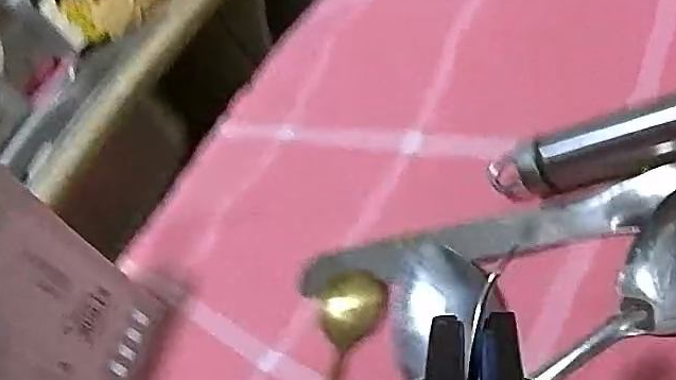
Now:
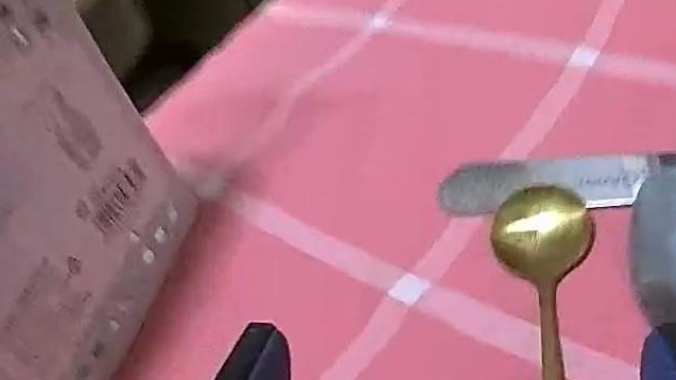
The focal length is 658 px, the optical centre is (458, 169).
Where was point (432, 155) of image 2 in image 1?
[298, 249]
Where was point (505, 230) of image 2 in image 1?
[325, 310]
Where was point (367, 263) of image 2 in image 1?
[250, 343]
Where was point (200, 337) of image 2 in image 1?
out of view
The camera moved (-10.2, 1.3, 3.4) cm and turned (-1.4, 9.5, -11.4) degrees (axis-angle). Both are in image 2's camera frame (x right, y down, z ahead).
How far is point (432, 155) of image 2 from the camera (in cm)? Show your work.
In image 1: (298, 249)
Lens distortion: small
Corrected for the turn = (298, 249) rotated by (1.4, -9.5, 11.4) degrees = (166, 191)
Disparity in x = 166 - 432 = -266 px
Pixels from centre = 166 - 458 = -292 px
Depth = (focal length × move right - pixels from centre × move ahead) / disparity = (658 × (-10.2) - (-292) × 3.4) / (-266) = (-6711.6 - (-992.8)) / (-266) = -5718.8 / (-266) = 21.5 cm
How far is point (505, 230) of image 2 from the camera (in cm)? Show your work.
In image 1: (325, 310)
Lens distortion: small
Corrected for the turn = (325, 310) rotated by (1.4, -9.5, 11.4) degrees = (182, 259)
Disparity in x = 182 - 505 = -323 px
Pixels from centre = 182 - 458 = -276 px
Depth = (focal length × move right - pixels from centre × move ahead) / disparity = (658 × (-10.2) - (-276) × 3.4) / (-323) = (-6711.6 - (-938.4)) / (-323) = -5773.2 / (-323) = 17.9 cm
